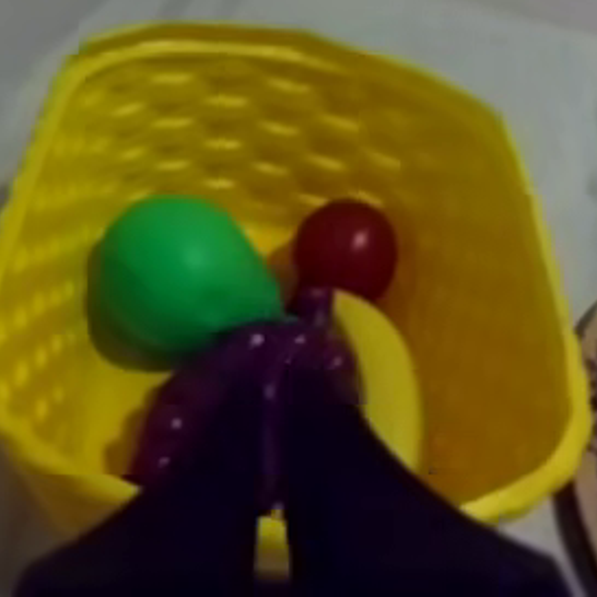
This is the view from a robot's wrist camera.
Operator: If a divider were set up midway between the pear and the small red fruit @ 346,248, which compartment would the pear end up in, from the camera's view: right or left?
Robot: Left
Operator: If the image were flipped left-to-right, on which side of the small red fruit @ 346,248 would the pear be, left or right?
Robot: Right
